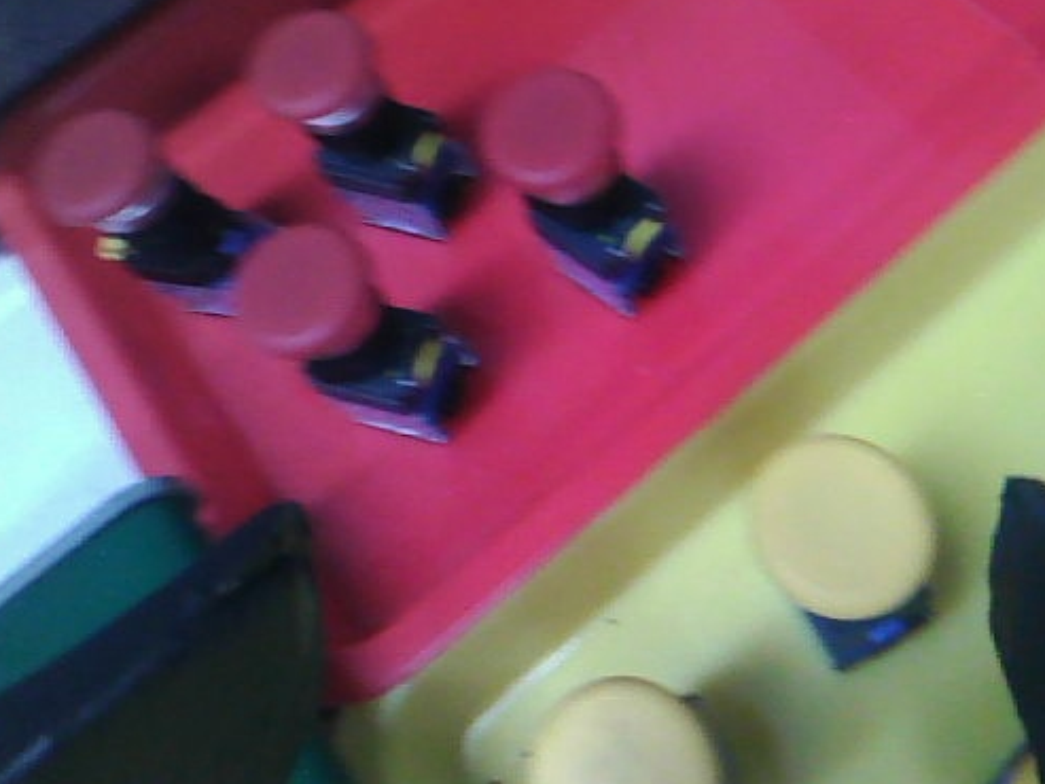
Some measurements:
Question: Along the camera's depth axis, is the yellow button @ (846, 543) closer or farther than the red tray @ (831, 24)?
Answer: Closer

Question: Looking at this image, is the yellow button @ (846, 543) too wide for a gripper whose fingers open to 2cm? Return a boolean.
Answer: True

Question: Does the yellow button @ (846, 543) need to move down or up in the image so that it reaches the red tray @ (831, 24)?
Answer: Up

